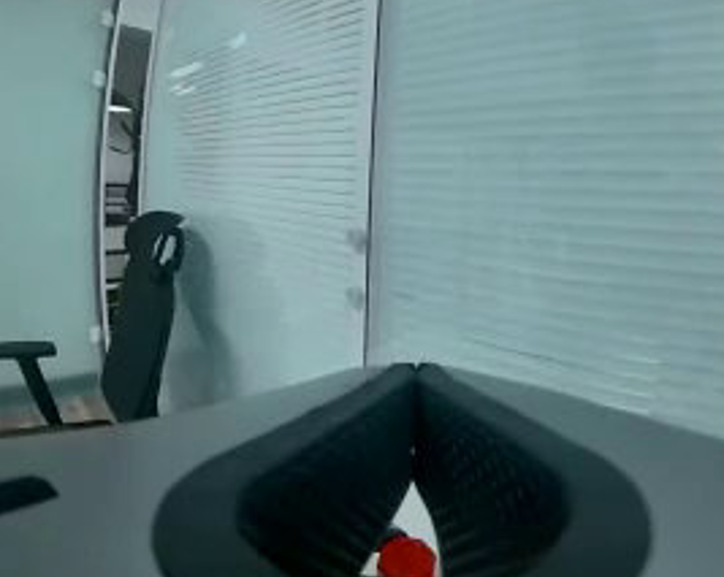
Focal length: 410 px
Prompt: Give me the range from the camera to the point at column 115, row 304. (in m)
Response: Its depth is about 2.129 m.

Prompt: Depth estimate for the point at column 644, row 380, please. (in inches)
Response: 16.6 in or so.

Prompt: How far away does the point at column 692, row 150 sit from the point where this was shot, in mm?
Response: 331 mm from the camera.

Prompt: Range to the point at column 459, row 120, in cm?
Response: I'd say 52.1 cm.

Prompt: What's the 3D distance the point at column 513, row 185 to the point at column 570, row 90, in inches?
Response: ~5.5 in

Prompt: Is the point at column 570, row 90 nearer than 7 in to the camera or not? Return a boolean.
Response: false

